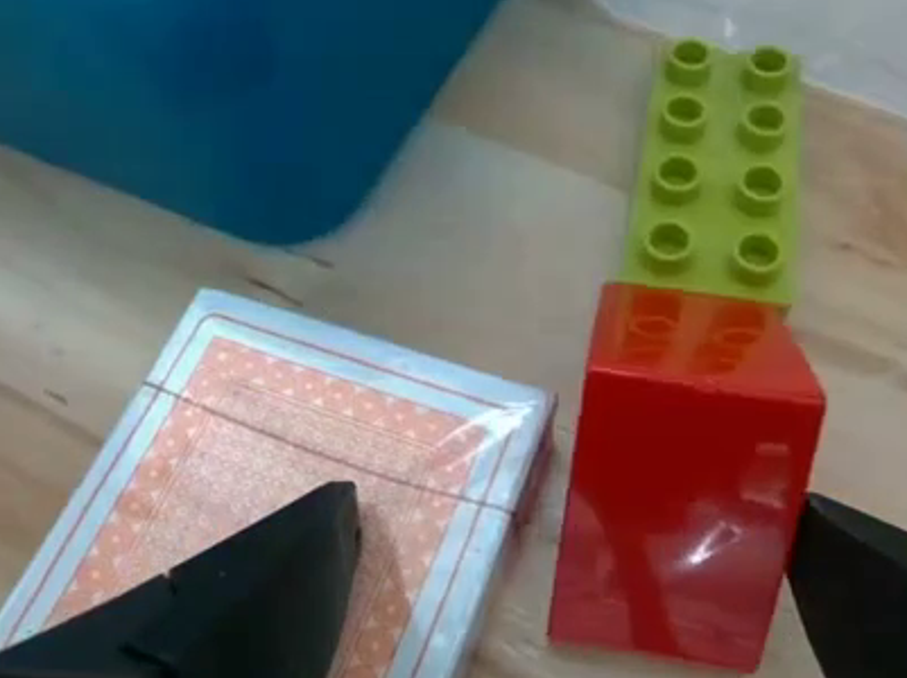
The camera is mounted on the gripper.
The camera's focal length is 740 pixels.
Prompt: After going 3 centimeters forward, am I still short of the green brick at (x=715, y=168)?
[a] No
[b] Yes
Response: b

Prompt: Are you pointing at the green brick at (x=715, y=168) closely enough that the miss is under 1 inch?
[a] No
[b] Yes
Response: a

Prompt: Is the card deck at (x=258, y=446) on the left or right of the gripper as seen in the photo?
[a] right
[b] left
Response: b

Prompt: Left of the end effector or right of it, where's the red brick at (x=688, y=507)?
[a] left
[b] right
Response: b

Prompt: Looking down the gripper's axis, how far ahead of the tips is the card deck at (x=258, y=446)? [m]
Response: 0.011 meters

